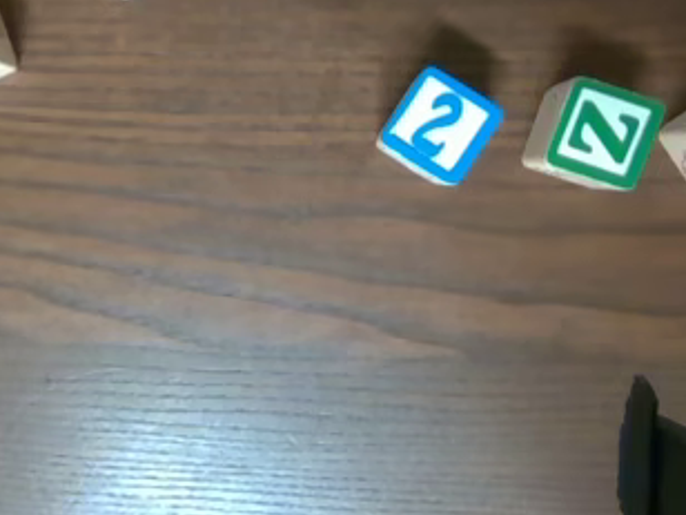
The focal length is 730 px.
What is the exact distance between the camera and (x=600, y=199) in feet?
0.910

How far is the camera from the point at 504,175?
0.903 ft

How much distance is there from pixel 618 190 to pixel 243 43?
0.456 feet

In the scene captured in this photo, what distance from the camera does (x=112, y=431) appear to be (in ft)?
0.924

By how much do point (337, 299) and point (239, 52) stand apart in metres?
0.100

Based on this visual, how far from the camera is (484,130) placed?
0.243 m

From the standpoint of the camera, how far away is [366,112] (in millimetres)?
271

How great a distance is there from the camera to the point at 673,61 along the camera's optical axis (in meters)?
0.272

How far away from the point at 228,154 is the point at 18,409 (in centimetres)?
13.4

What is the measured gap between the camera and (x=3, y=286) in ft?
0.897

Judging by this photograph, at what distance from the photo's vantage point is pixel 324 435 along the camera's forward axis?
0.933ft

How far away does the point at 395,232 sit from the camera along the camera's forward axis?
276 mm

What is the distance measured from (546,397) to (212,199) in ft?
0.478

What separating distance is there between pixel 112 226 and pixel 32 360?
0.064 m

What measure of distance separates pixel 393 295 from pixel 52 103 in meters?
0.150

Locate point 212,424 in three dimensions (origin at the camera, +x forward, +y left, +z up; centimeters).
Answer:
(28.3, 5.2, -6.6)

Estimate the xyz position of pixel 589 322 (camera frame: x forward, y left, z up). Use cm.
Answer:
(28.2, -8.9, -2.3)

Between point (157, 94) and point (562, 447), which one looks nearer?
point (157, 94)

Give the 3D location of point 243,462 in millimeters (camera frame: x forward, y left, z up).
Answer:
(285, 40, -81)
